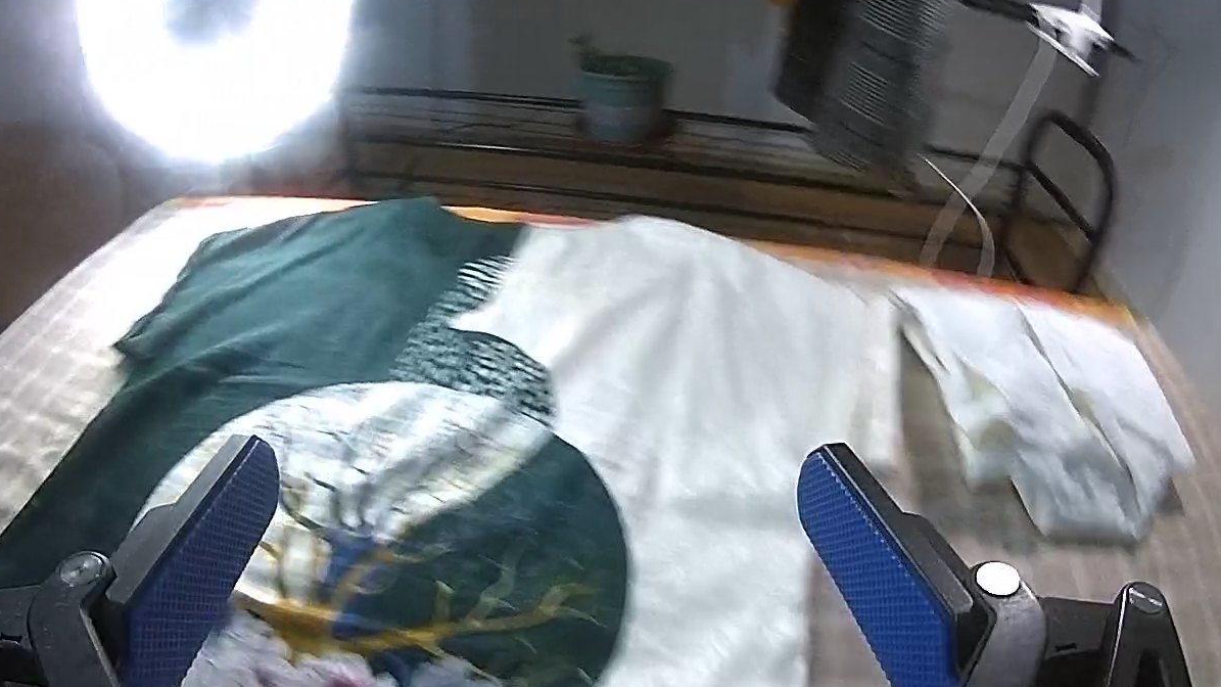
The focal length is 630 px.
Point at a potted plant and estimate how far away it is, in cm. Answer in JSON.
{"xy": [621, 89], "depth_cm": 88.6}
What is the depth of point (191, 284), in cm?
50.6
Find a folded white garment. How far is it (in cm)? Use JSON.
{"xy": [1050, 426], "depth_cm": 28.8}
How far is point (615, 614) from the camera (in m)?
0.26
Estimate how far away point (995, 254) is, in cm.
104.7
